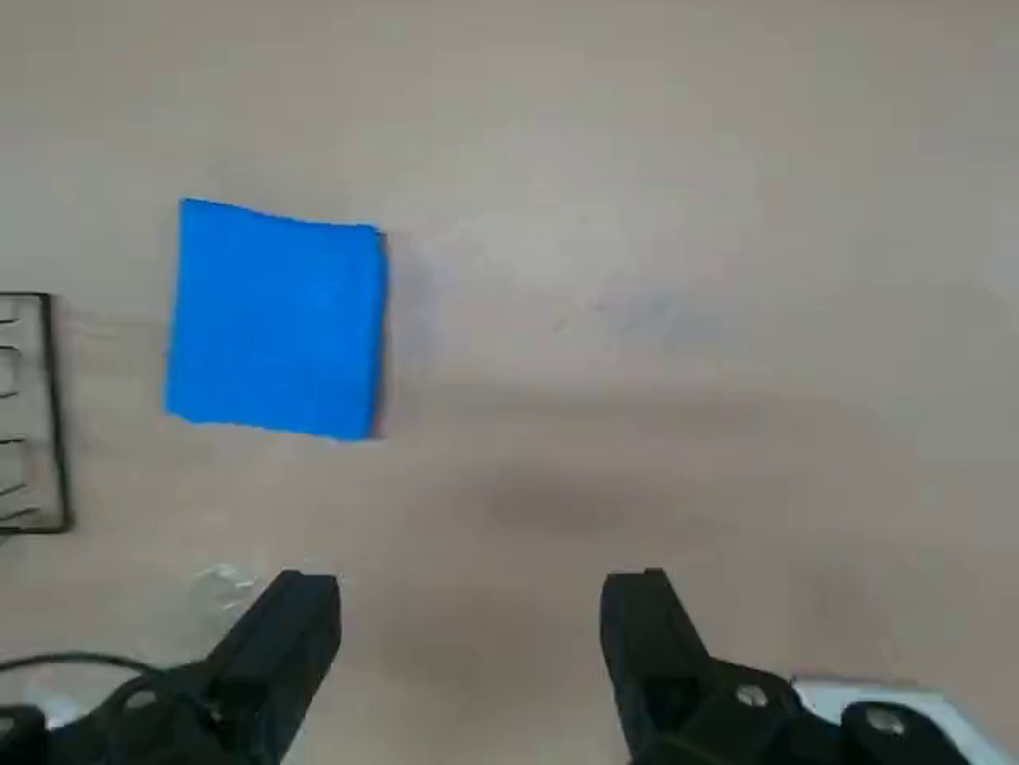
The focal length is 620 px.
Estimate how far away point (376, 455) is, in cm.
56.1
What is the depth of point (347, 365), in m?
0.522
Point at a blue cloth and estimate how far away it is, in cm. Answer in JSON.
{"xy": [281, 295], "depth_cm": 51.8}
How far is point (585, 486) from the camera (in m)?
0.554
